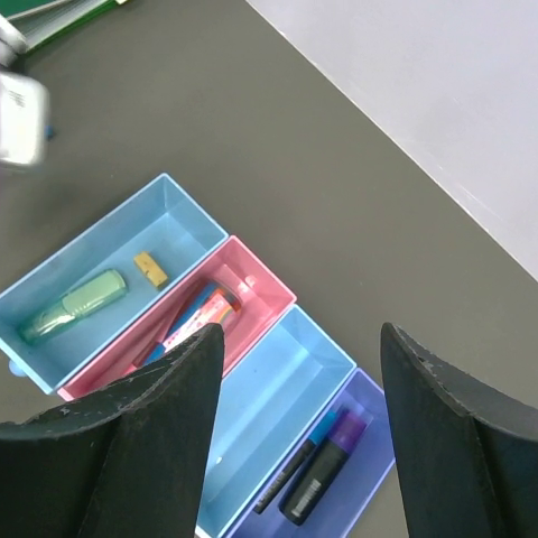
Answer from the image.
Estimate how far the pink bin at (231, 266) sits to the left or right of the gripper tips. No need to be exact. Estimate: 3 inches to the left.
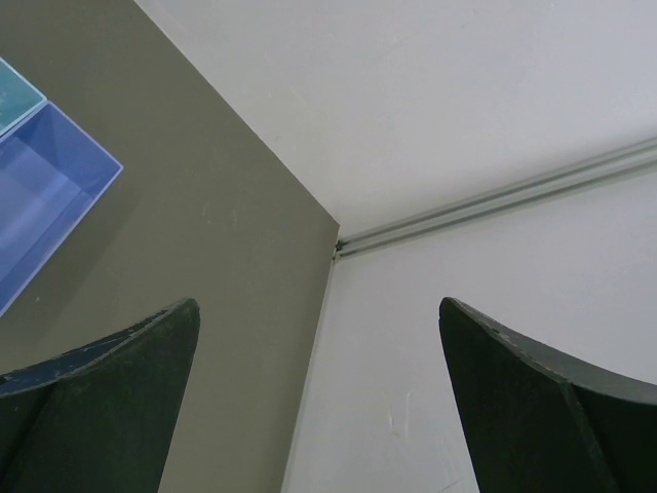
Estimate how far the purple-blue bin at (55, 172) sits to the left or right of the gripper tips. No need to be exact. Estimate: 10 inches to the left.
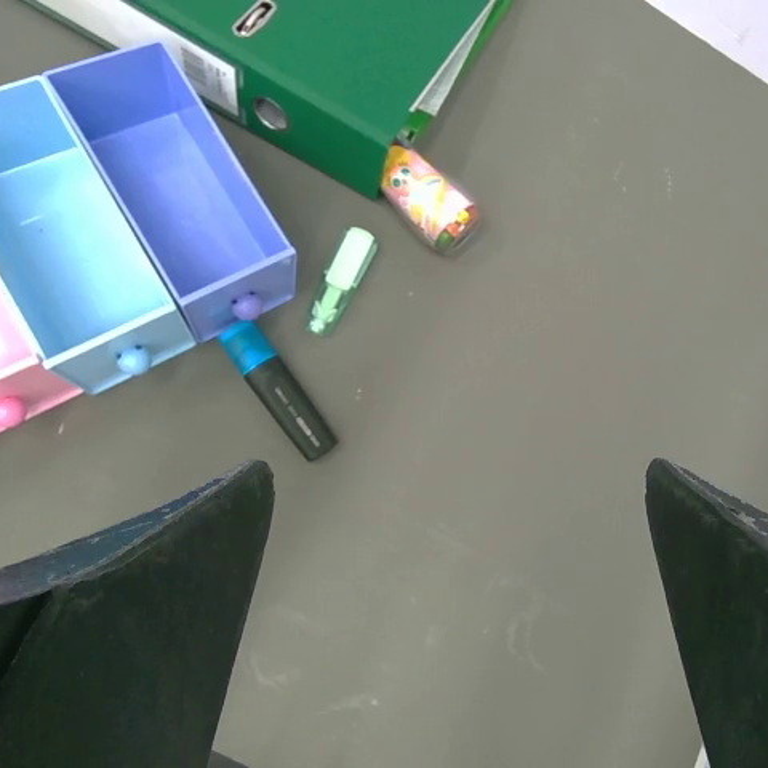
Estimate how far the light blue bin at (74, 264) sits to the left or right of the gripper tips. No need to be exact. Estimate: 10 inches to the left.
